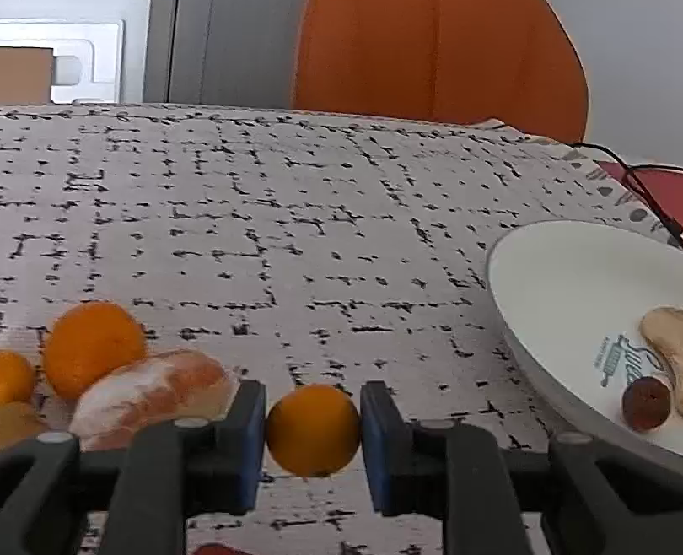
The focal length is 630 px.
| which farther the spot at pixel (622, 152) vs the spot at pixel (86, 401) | The spot at pixel (622, 152). |
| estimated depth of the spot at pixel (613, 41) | 115.8cm. |
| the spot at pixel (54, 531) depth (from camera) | 7.4cm. |
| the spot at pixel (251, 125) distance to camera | 50.5cm. |
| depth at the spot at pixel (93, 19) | 148.2cm. |
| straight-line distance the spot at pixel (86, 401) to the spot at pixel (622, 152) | 120.1cm. |
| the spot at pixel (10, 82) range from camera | 144.1cm. |
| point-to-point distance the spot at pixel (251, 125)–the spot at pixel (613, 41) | 98.7cm. |
